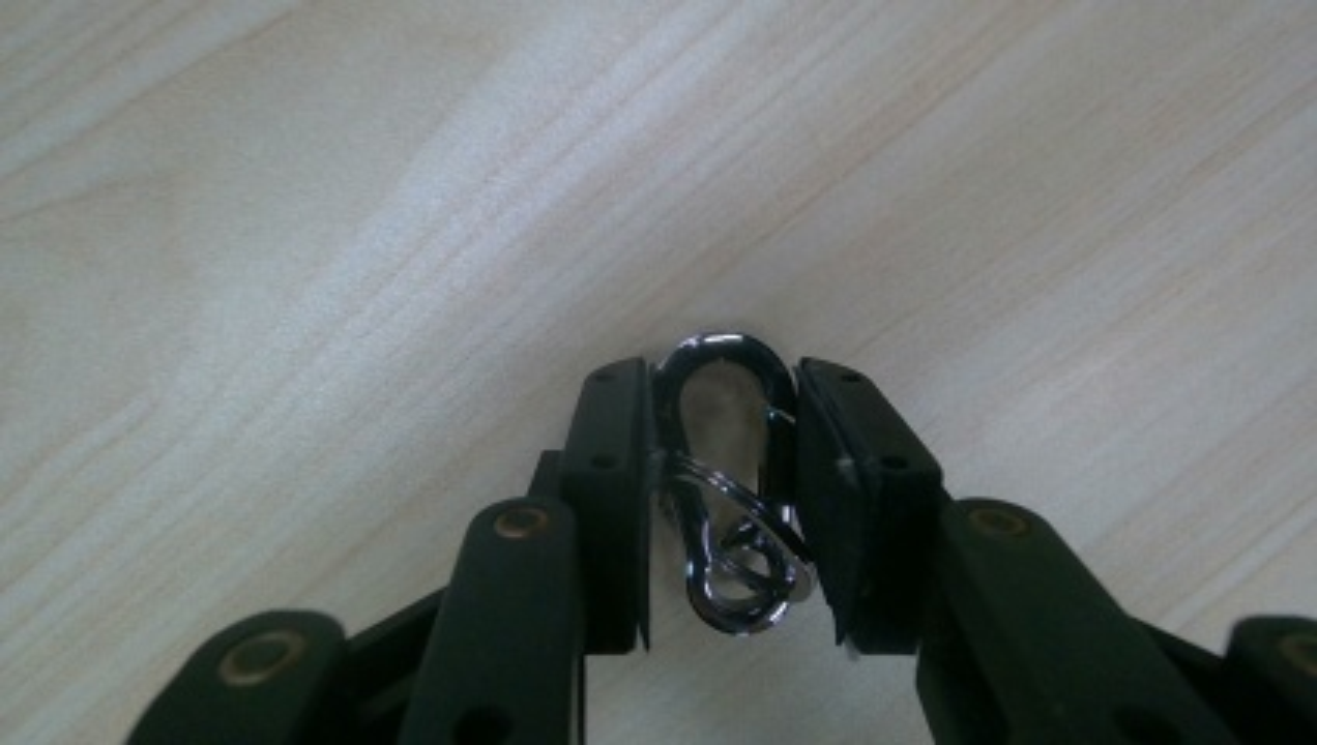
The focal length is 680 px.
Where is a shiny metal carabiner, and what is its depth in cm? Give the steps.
Pixel: (747, 560)
Endpoints: (717, 336), (750, 633)
Span in the image = sqrt((750 - 717)**2 + (633 - 336)**2) = 299 px
True span ~ 4.3 cm
Distance = focal length * true span / span in the image = 680 * 4.3 / 299 = 9.8 cm
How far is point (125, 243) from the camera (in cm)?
10.2
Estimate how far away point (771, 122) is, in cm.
10.9
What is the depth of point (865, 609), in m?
0.08
